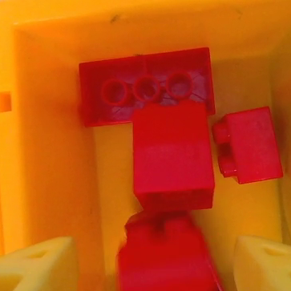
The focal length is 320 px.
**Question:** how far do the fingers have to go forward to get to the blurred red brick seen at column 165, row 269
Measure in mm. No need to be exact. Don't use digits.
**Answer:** Twenty-five millimetres.

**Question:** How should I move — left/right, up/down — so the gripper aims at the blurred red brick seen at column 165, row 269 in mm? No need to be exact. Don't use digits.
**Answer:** Right five millimetres, down thirty-six millimetres.

